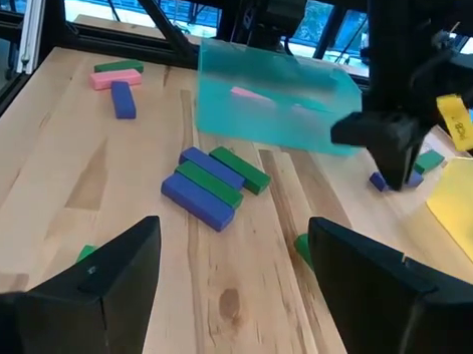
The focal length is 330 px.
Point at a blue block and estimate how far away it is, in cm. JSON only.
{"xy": [200, 203], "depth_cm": 31.9}
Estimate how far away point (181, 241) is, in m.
0.298
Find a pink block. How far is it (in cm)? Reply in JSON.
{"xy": [101, 78], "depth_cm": 46.7}
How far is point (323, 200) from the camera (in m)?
0.386
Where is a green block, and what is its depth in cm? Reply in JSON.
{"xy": [256, 179], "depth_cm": 36.7}
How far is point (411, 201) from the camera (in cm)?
42.3
